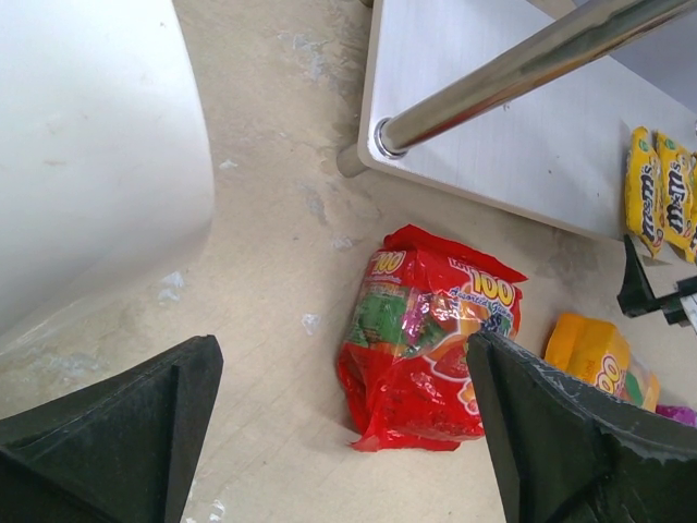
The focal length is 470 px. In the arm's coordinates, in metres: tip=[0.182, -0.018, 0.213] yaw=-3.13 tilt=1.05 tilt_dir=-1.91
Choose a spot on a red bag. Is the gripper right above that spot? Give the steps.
Red bag: pixel (440, 293)
Spot straight below the gripper: (204, 331)
Error right in the image: about 0.144 m
Error up in the image: about 0.028 m
Image right, in the arm's axes = (cos(yaw), sin(yaw)) = (cos(-3.13), sin(-3.13)) = (-1.000, -0.012)
Image up, in the arm's axes = (-sin(yaw), cos(yaw)) = (0.012, -1.000)
Move = error right * image right + error up * image up = 0.144 * (-1.000, -0.012) + 0.028 * (0.012, -1.000) = (-0.144, -0.030) m
Goal = tip + move = (0.182, -0.018) + (-0.144, -0.030) = (0.038, -0.048) m
Length of the move = sqrt((-0.144)^2 + (-0.030)^2) = 0.147 m
Lined up (within 0.02 m)? 0.147 >= 0.02, so no
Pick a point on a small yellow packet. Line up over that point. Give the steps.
Small yellow packet: pixel (642, 179)
Spot straight below the gripper: (204, 331)
Error right in the image: about 0.398 m
Error up in the image: about 0.153 m
Image right, in the arm's axes = (cos(yaw), sin(yaw)) = (cos(-3.13), sin(-3.13)) = (-1.000, -0.012)
Image up, in the arm's axes = (-sin(yaw), cos(yaw)) = (0.012, -1.000)
Move = error right * image right + error up * image up = 0.398 * (-1.000, -0.012) + 0.153 * (0.012, -1.000) = (-0.396, -0.158) m
Goal = tip + move = (0.182, -0.018) + (-0.396, -0.158) = (-0.214, -0.176) m
Length of the move = sqrt((-0.396)^2 + (-0.158)^2) = 0.426 m
Lined up already (within 0.02 m)? 0.426 >= 0.02, so no
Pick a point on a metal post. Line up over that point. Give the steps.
Metal post: pixel (607, 22)
Spot straight below the gripper: (204, 331)
Error right in the image: about 0.101 m
Error up in the image: about 0.129 m
Image right, in the arm's axes = (cos(yaw), sin(yaw)) = (cos(-3.13), sin(-3.13)) = (-1.000, -0.012)
Image up, in the arm's axes = (-sin(yaw), cos(yaw)) = (0.012, -1.000)
Move = error right * image right + error up * image up = 0.101 * (-1.000, -0.012) + 0.129 * (0.012, -1.000) = (-0.099, -0.130) m
Goal = tip + move = (0.182, -0.018) + (-0.099, -0.130) = (0.083, -0.148) m
Length of the move = sqrt((-0.099)^2 + (-0.130)^2) = 0.163 m
Lined up already (within 0.02 m)? 0.163 >= 0.02, so no
